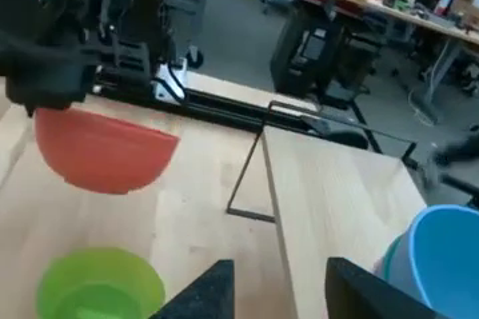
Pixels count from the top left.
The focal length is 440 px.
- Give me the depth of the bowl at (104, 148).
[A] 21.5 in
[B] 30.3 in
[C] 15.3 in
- C
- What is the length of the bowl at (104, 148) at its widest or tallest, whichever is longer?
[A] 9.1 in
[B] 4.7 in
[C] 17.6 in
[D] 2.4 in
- B
